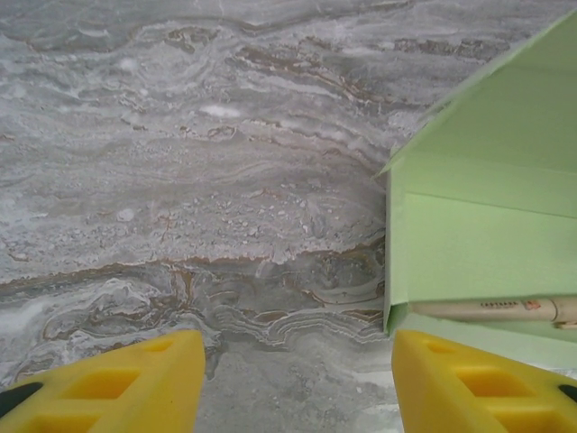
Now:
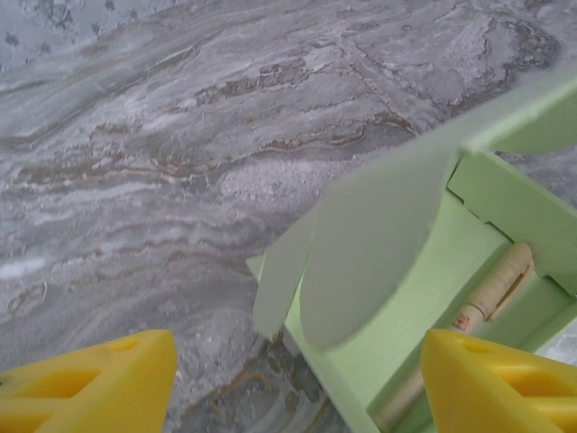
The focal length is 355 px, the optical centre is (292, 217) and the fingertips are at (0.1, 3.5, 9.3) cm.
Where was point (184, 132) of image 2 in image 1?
[374, 66]
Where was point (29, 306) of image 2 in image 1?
[220, 137]
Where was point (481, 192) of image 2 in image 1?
out of view
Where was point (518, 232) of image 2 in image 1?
out of view
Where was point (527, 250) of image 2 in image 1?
out of view
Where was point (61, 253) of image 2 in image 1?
[252, 113]
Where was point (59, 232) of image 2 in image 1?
[255, 99]
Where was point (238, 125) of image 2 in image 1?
[422, 78]
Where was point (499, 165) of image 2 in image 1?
out of view
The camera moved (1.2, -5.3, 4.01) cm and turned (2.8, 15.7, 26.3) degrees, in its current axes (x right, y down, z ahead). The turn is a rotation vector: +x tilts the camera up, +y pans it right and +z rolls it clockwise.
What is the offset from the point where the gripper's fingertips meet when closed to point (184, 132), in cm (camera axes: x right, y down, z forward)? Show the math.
Same point in image 1: (374, 66)
Lens distortion: small
Corrected for the turn = (374, 66) rotated by (-2.8, -15.7, -26.3) degrees = (208, 87)
Shift in y = 87 − 132 = -45 px
Pixels from centre = 87 − 217 = -130 px
Depth = (focal length × move down − pixels from centre × move ahead) / shift = (355 × (-5.3) − (-130) × 4.01) / (-45) = (-1881.5 − (-521.3)) / (-45) = -1360.2 / (-45) = 30.2 cm
Right of the camera = (x − centre x) × depth / focal length = (184 − 292) × 30.2 / 355 = -9.2 cm
Down from the camera = (y − centre y) × depth / focal length = (132 − 217) × 30.2 / 355 = -7.2 cm
Offset = (right, down, depth) − fingertips = (-9.2, -7.2, 30.2) − (0.1, 3.5, 9.3) = (-9.3, -10.7, 20.9) cm
Between the fingers? no
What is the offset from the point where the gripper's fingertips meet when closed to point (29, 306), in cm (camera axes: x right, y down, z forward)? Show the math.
Same point in image 1: (220, 137)
Lens distortion: small
Corrected for the turn = (220, 137) rotated by (-2.8, -15.7, -26.3) degrees = (86, 214)
Shift in y = 214 − 306 = -92 px
Pixels from centre = 214 − 217 = -3 px
Depth = (focal length × move down − pixels from centre × move ahead) / shift = (355 × (-5.3) − (-3) × 4.01) / (-92) = (-1881.5 − (-12.03)) / (-92) = -1869.47 / (-92) = 20.3 cm
Right of the camera ≈ -15.3 cm
Down from the camera ≈ 5.2 cm
Offset = (right, down, depth) − fingertips = (-15.3, 5.2, 20.3) − (0.1, 3.5, 9.3) = (-15.4, 1.7, 11.0) cm
Between the fingers? no
